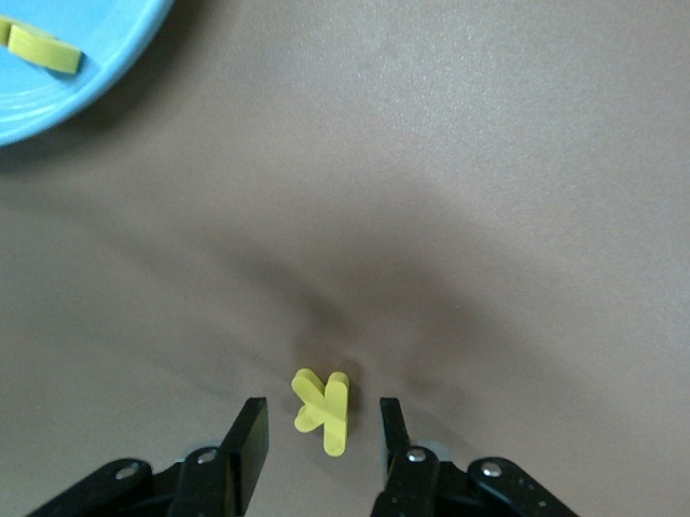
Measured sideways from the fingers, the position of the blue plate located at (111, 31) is 7.0 cm to the left.
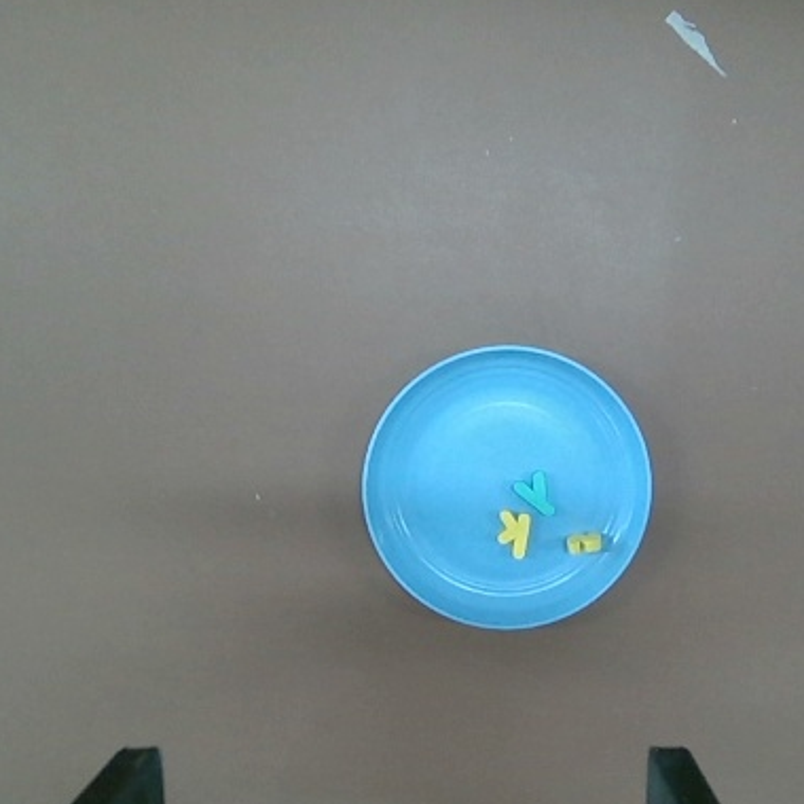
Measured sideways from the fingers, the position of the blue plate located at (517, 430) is 5.0 cm to the right.
